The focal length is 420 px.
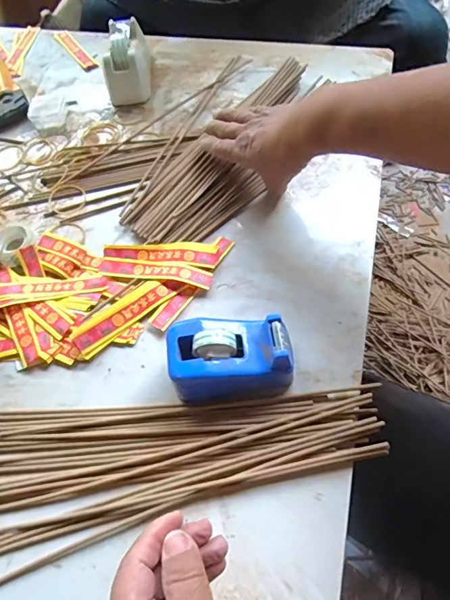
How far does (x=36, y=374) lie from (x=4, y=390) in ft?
0.102

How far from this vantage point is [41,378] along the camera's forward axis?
1.251 feet

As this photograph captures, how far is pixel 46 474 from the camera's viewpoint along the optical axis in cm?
33.8

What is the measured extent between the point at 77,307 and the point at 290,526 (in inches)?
10.50

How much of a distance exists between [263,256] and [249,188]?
0.086 m

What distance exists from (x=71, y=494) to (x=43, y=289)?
7.61 inches

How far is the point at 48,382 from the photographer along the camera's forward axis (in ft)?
1.243

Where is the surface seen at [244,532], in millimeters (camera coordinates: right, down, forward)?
(14, 171, 311)

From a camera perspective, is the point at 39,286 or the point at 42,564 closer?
the point at 42,564

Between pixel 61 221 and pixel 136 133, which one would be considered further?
pixel 136 133

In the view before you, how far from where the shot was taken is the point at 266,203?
0.454 m

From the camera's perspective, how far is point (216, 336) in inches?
12.84

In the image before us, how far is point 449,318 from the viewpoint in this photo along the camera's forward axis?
0.830 metres

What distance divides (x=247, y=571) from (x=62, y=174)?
17.66 inches

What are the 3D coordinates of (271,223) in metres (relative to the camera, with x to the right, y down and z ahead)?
(0.049, -0.080, 0.443)

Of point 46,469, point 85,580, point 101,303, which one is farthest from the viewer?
point 101,303

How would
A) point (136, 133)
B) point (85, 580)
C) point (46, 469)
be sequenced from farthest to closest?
point (136, 133)
point (46, 469)
point (85, 580)

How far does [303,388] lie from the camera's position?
0.358m

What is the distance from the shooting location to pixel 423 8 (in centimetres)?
61.7

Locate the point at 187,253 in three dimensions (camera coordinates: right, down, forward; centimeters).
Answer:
(-3.7, -4.7, 42.0)

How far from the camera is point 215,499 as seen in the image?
0.322 meters

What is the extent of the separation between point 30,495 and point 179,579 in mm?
176

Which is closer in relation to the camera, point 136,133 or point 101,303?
point 101,303
